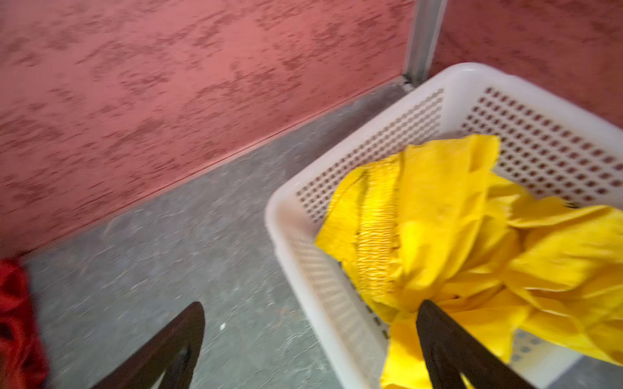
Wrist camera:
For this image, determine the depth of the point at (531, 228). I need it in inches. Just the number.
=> 8.8
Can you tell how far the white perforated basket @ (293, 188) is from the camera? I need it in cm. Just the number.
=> 28.1
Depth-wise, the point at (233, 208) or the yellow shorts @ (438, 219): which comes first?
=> yellow shorts @ (438, 219)
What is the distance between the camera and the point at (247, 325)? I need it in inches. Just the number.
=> 12.8
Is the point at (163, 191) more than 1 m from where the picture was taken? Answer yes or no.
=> no
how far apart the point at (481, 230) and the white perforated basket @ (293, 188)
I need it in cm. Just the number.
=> 21.9
